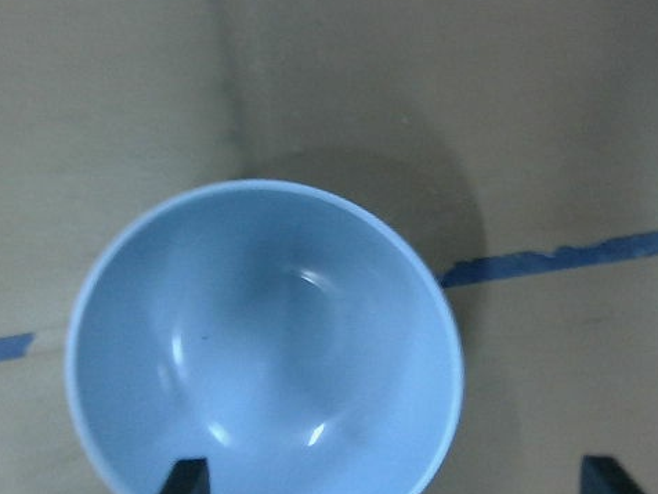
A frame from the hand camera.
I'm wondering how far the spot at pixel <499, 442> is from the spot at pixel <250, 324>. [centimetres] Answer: Approx. 11.8 cm.
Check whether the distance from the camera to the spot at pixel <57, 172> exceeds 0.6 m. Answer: No.
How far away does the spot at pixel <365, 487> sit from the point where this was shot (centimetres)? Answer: Approx. 23.8 cm.
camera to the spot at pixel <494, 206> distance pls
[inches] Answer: Approx. 10.2 in.
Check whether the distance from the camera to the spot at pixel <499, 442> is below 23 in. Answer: Yes.
